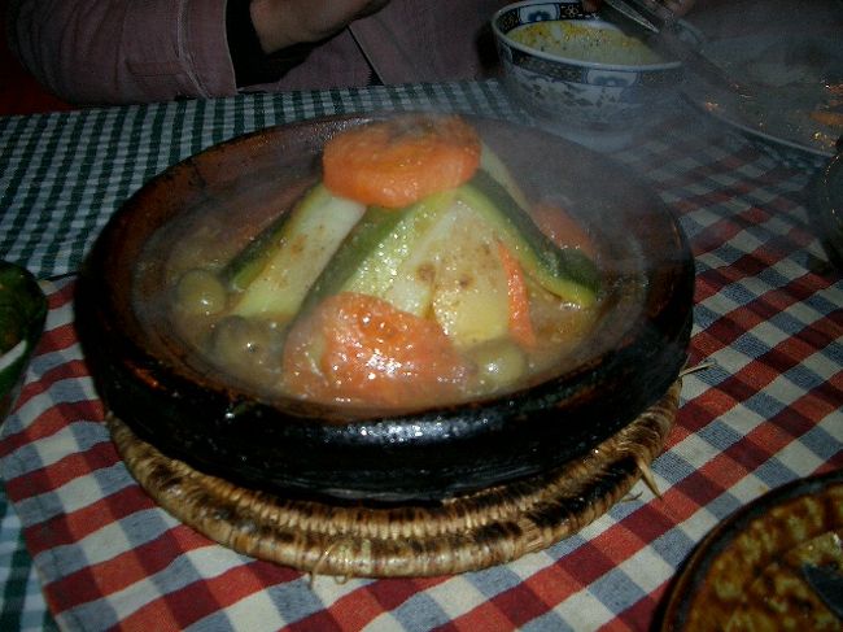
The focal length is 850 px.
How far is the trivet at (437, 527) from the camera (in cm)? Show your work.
Endpoints: (109, 433), (680, 405)
Physical span ~ 28.7 cm
Apparent span = sqrt((680 - 109)**2 + (433 - 405)**2) = 572 px
Depth = focal length * physical span / apparent span = 850 * 28.7 / 572 = 42.6 cm
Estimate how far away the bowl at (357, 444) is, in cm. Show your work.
Endpoints: (83, 302), (694, 302)
Physical span ~ 29.5 cm
Apparent span = 694 - 83 = 611 px
Depth = focal length * physical span / apparent span = 850 * 29.5 / 611 = 41.0 cm
